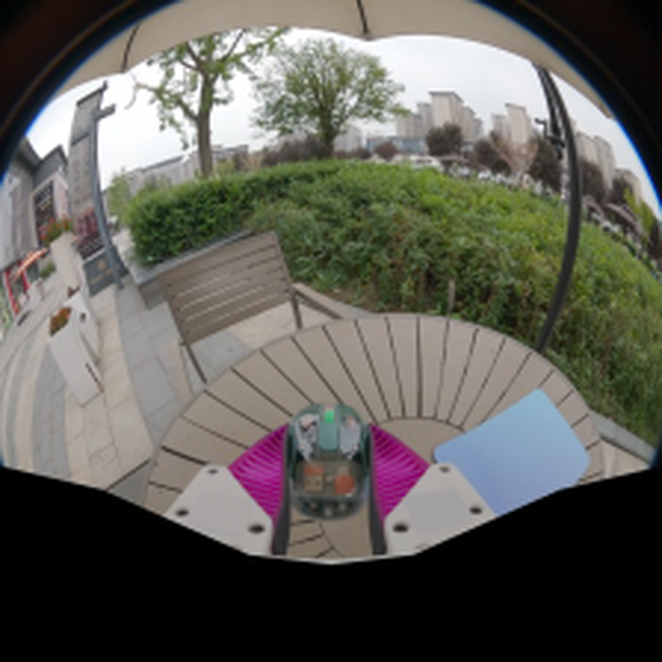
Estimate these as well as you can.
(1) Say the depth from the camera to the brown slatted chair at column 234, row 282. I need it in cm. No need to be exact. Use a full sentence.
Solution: The depth of the brown slatted chair at column 234, row 282 is 90 cm.
